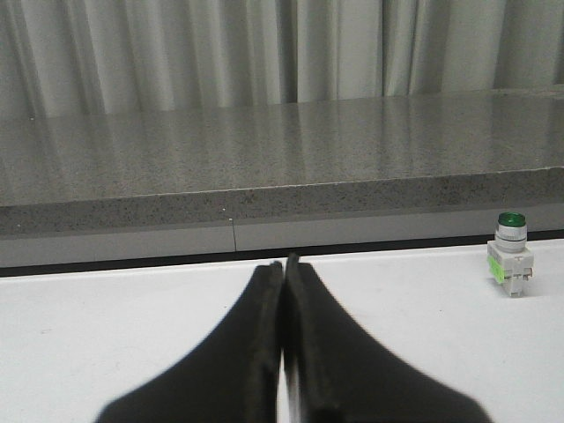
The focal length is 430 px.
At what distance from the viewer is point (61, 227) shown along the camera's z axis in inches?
20.55

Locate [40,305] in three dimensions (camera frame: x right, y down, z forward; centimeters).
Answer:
(-26.8, 12.5, 48.1)

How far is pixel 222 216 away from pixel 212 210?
0.045ft

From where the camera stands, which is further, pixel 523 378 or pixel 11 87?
pixel 11 87

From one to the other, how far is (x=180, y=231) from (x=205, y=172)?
0.092m

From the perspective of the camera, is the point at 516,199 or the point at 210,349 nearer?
the point at 210,349

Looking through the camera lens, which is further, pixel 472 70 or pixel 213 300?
pixel 472 70

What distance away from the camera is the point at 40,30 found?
1043 millimetres

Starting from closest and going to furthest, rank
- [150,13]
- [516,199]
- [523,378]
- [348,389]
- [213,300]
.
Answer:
1. [348,389]
2. [523,378]
3. [213,300]
4. [516,199]
5. [150,13]

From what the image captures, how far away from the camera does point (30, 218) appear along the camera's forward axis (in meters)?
0.515

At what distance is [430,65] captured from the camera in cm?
112.5

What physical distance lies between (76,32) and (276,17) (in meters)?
0.495

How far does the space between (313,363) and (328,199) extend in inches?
17.51

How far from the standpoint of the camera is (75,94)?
3.720 ft

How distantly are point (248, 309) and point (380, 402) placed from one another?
40mm

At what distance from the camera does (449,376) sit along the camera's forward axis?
346mm

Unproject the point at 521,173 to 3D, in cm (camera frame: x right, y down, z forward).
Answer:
(27.6, -2.2, 50.4)

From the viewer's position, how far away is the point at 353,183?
19.98 inches

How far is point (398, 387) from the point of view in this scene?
0.064m

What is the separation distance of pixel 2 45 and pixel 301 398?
1.268m

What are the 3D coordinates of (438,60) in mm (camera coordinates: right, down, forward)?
(409, -346, 1144)

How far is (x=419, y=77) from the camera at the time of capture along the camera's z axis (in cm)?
111.1

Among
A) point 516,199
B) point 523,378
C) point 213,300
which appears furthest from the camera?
point 516,199
